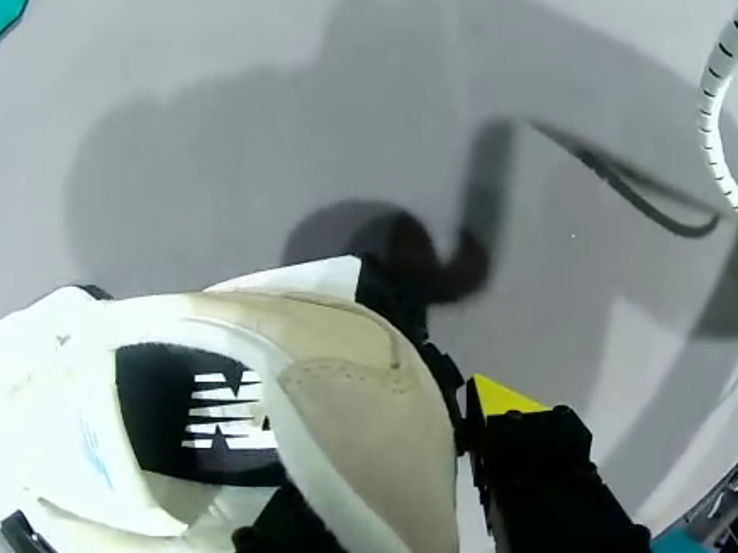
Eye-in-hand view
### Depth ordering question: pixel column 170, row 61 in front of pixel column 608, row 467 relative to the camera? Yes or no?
Yes.

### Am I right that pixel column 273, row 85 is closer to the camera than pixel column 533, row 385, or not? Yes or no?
Yes.

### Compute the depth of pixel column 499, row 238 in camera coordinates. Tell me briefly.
Maybe 169 millimetres.

